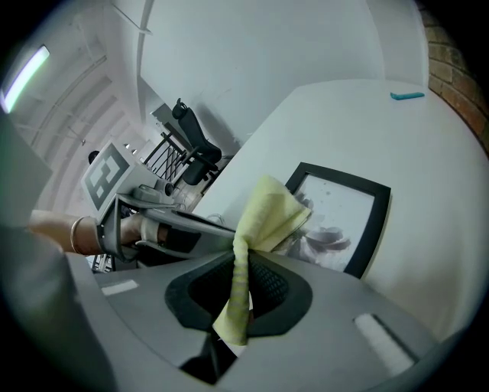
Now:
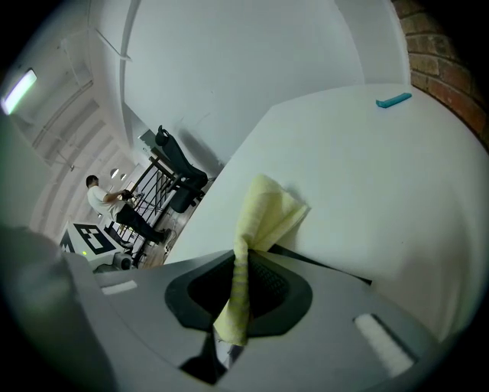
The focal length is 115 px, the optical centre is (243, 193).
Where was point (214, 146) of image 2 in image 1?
[231, 122]
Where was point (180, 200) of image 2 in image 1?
[194, 173]
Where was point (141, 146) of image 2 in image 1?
[154, 121]
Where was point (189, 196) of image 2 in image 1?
[203, 169]
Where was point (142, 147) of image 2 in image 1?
[155, 122]
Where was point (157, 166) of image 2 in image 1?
[169, 142]
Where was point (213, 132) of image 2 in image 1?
[232, 108]
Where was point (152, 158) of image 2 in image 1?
[164, 134]
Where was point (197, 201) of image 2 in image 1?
[209, 177]
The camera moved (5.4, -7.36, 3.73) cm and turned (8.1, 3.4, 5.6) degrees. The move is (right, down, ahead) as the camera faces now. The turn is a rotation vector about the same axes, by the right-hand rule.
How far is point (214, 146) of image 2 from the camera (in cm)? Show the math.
Same point in image 1: (231, 122)
Lens distortion: too large to triangulate
Depth: about 120.5 cm
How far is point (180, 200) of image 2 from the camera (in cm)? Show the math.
Same point in image 1: (194, 173)
Lens distortion: small
Corrected for the turn = (194, 173) rotated by (-8.1, -3.4, -5.6) degrees = (185, 194)
Parallax in y = 194 - 200 = -6 px, too small to triangulate
Depth: about 118.8 cm
